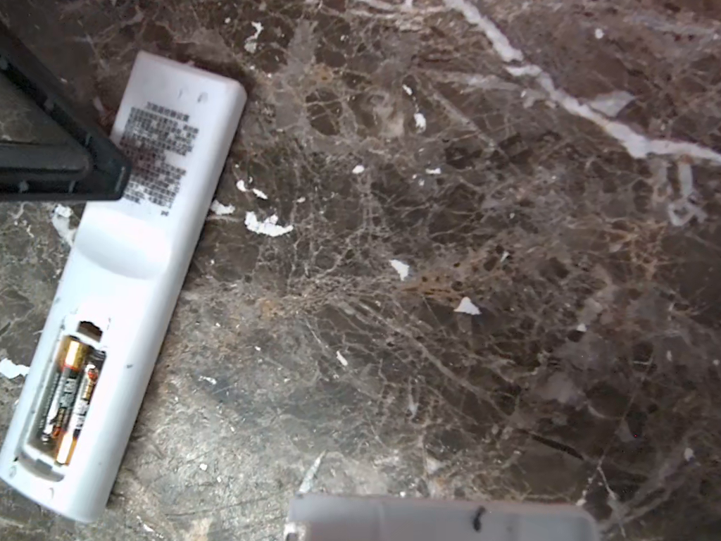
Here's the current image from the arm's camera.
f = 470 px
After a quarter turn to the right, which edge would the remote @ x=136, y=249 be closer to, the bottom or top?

top

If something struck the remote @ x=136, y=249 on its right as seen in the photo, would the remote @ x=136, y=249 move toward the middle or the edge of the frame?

the edge

